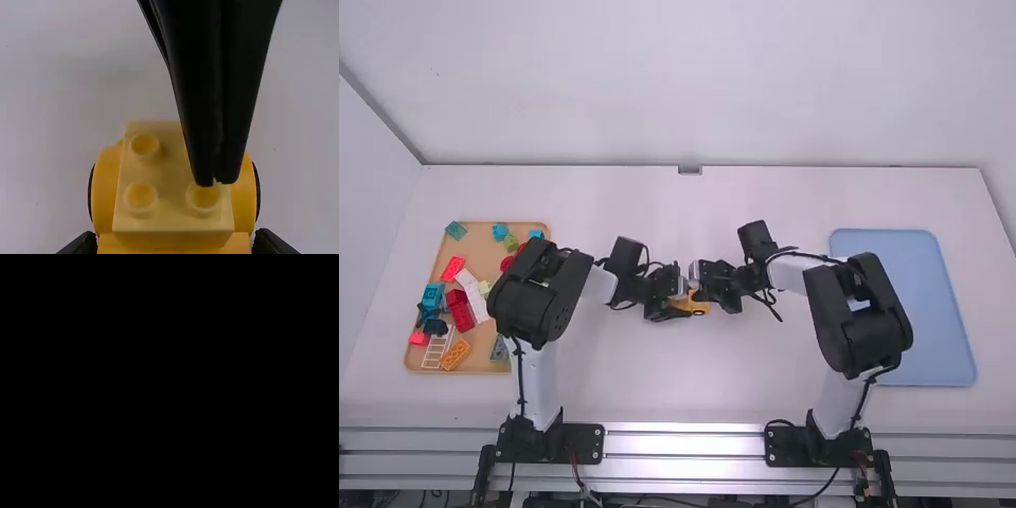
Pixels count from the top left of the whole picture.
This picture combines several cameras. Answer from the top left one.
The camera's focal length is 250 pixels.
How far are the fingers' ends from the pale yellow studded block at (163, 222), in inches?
1.3 in
